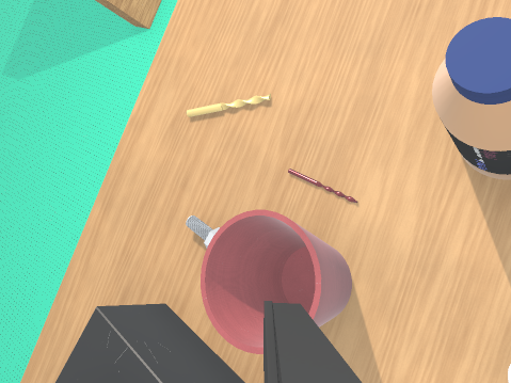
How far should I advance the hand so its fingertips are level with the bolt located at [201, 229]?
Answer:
0.235m
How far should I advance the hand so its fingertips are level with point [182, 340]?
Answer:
0.193m
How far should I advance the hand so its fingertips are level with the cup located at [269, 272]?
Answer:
0.191m
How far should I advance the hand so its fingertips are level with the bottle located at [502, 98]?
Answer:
0.099m
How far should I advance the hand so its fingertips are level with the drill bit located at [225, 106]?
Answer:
0.284m
